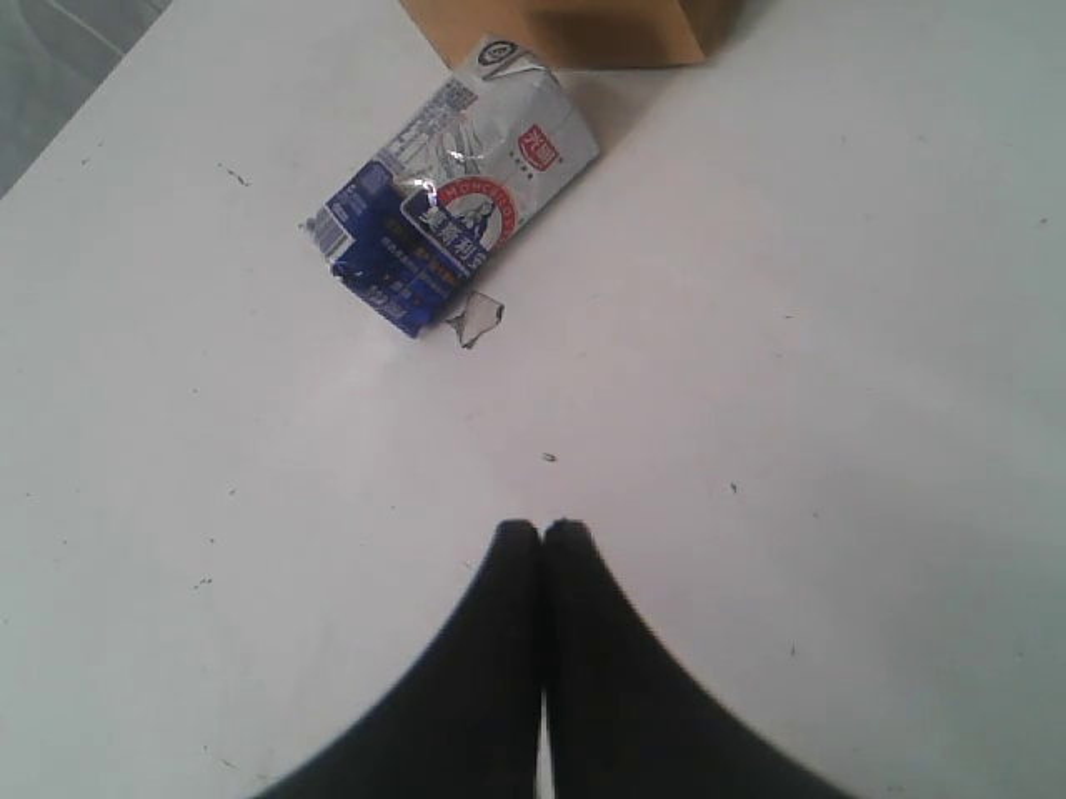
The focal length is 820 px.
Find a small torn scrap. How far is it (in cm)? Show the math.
Location: (483, 315)
Endpoints: (458, 339), (492, 300)
Size in pixels = sqrt((492 - 458)^2 + (339 - 300)^2) = 52 px
Physical size ≈ 1.9 cm
Distance from the camera = focal length * physical size / size in pixels = 820 * 1.9 / 52 = 30.0 cm
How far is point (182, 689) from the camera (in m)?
0.289
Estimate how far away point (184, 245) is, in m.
0.442
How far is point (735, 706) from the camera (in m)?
0.194
